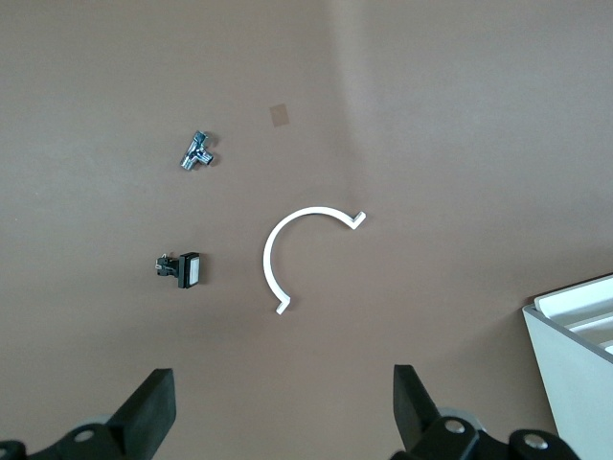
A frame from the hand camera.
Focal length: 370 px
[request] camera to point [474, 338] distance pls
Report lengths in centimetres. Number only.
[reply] 58.1
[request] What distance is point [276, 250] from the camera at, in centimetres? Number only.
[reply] 57.0
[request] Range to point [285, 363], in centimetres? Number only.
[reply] 59.4
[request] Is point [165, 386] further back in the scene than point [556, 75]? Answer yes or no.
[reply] No.
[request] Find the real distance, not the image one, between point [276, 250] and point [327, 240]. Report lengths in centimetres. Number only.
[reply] 7.9
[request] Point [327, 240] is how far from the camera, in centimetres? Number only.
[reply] 56.6
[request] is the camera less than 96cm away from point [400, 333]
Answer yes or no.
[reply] Yes.
